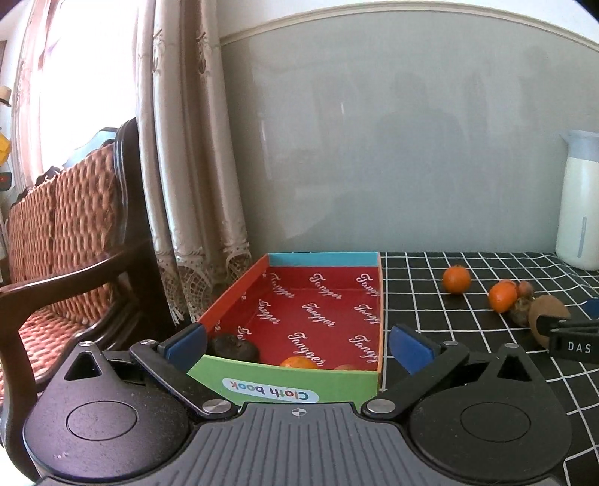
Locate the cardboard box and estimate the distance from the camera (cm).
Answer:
(299, 388), 18.2 cm

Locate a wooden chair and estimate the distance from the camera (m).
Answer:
(75, 243), 0.649 m

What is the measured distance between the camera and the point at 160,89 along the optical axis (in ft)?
1.447

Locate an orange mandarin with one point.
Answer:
(299,362)

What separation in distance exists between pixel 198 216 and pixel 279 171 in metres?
0.200

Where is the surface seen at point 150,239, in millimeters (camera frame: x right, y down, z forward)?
(-347, -39, 603)

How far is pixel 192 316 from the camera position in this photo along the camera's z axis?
1.921 ft

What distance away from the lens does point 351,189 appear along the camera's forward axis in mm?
556

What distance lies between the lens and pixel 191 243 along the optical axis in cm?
54.6

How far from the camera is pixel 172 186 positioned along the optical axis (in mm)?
505

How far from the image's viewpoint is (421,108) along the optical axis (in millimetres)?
454

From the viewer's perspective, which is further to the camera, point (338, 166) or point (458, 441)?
point (338, 166)

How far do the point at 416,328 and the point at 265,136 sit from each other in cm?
49.1

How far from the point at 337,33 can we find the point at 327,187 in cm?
34.8

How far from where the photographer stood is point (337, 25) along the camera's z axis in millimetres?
436

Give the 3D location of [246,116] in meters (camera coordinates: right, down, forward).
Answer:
(-0.111, -0.315, 0.570)

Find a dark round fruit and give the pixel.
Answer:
[234, 347]

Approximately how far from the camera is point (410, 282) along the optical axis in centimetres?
40.8

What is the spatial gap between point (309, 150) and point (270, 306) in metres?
0.347

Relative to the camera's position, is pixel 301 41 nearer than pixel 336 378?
No

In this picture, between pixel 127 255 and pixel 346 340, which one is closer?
pixel 346 340
